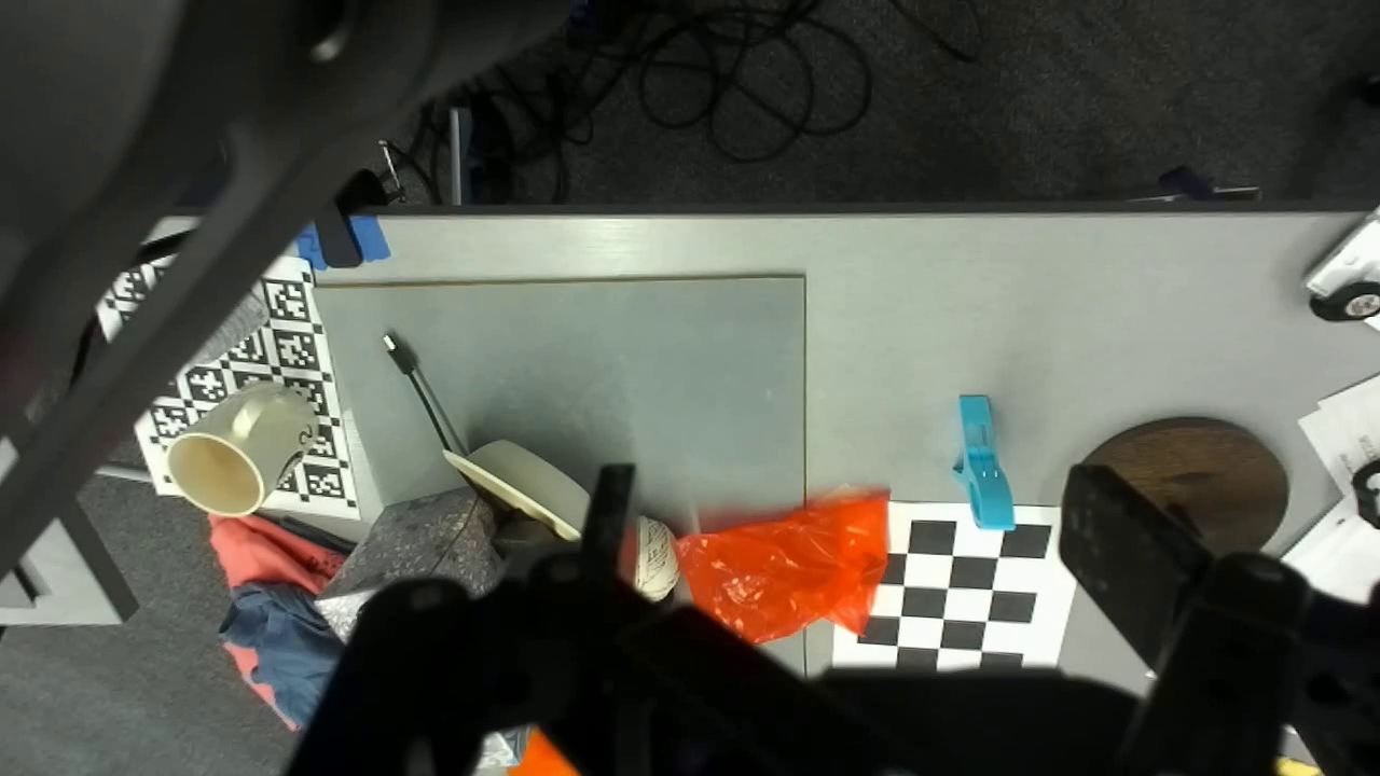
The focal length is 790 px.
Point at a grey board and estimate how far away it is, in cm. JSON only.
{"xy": [620, 370], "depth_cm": 68.5}
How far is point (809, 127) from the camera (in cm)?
130.5
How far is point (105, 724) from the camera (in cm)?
221.5
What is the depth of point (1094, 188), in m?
1.290
